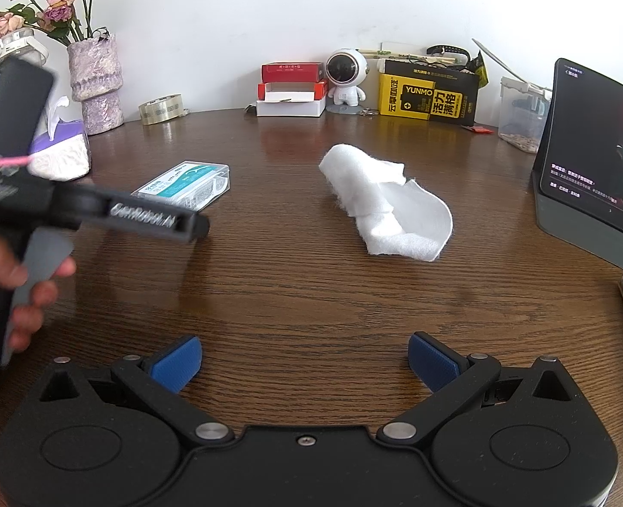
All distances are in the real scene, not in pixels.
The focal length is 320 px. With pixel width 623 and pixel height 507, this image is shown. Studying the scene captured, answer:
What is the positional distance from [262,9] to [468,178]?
0.50 m

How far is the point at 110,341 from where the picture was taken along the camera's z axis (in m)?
0.15

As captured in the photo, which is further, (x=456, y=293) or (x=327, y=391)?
(x=456, y=293)

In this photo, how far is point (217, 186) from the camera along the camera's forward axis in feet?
0.88

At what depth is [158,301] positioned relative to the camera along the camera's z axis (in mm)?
171

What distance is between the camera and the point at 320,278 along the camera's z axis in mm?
188

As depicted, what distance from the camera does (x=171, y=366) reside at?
9.4cm

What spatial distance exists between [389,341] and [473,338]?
0.153ft

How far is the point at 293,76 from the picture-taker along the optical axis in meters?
0.49

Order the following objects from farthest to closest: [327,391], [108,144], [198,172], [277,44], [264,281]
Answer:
[277,44] > [108,144] > [198,172] > [264,281] > [327,391]

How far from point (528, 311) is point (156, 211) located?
21.6cm

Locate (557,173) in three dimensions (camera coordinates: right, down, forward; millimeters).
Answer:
(276, -92, 274)

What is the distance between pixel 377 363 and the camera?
0.14m

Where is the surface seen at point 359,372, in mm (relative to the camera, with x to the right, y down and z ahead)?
(22, 53, 137)

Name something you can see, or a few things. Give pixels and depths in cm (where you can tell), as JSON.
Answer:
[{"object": "yellow box", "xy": [430, 93], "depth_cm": 49.3}, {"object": "container", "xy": [185, 186], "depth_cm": 23.9}, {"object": "cloth", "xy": [387, 209], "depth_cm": 19.7}, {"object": "tablet", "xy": [597, 158]}]

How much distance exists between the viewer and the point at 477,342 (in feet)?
0.48

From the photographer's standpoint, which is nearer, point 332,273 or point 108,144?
point 332,273
